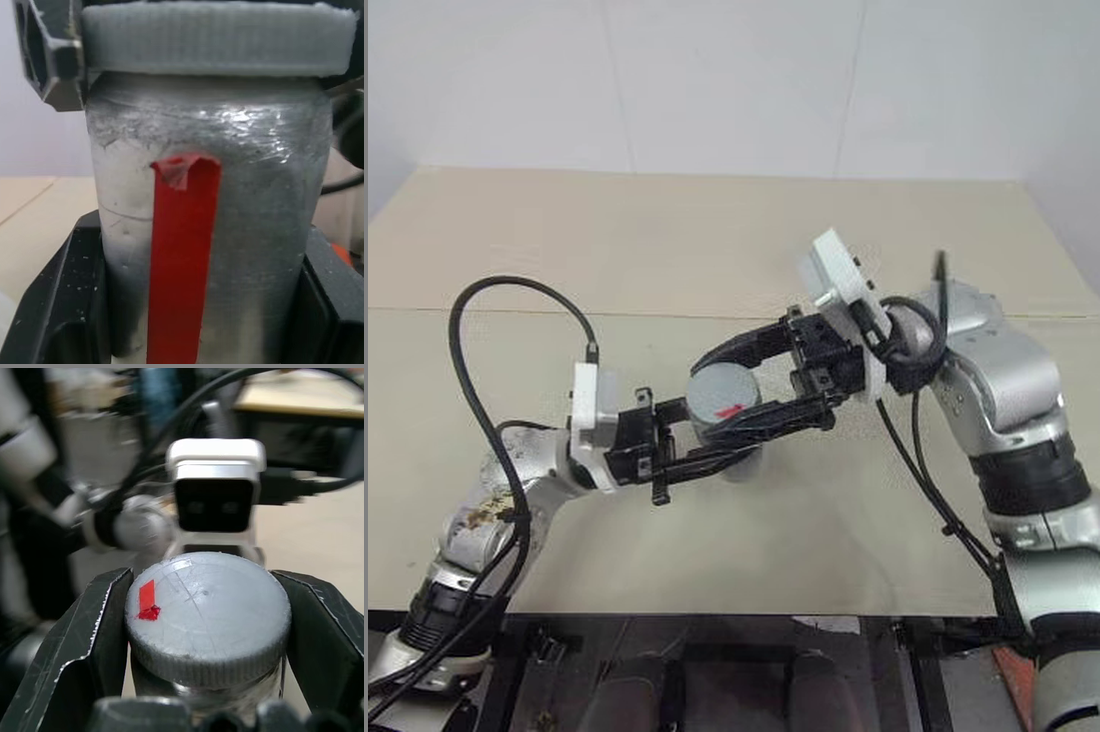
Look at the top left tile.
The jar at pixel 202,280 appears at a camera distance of 5.9cm.
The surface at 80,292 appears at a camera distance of 6.0cm.
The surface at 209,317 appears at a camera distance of 6.4cm.
